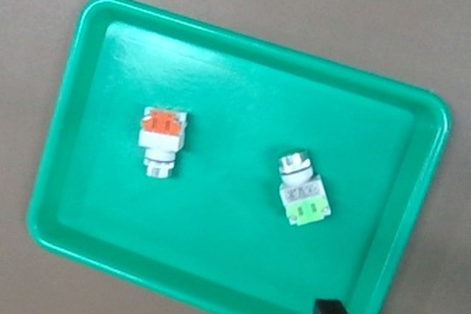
the tray @ (89, 220) width (real): 34 cm
